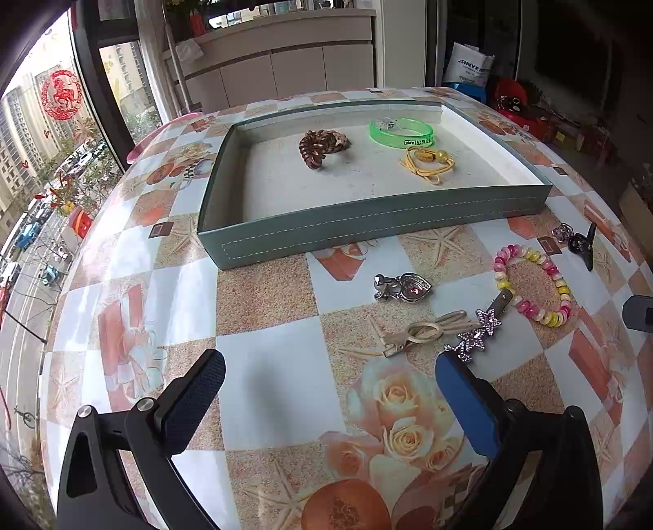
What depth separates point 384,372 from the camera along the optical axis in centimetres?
11.7

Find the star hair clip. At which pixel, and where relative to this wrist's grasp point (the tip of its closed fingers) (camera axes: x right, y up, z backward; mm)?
(476,332), offset (78, 6, 15)

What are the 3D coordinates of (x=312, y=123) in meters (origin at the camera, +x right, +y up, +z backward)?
(-0.021, 0.194, -0.270)

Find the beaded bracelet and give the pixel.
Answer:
(531, 285)

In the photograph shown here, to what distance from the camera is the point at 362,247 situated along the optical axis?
0.540 ft

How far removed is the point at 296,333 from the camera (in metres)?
0.134

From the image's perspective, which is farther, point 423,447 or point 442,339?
point 442,339

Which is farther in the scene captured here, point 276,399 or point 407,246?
point 407,246

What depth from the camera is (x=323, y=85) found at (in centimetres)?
114.4

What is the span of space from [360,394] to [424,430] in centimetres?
3.7

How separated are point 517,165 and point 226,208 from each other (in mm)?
281

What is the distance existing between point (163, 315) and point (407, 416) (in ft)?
0.529

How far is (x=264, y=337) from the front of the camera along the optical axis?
13.3 cm

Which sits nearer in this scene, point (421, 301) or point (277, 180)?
point (421, 301)

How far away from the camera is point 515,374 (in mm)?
105

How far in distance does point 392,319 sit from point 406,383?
37mm

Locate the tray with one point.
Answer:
(367, 221)

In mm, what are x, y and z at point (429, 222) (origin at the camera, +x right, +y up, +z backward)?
(69, 39, -162)

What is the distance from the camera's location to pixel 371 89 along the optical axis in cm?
41.4

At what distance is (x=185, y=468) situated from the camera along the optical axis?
0.089m
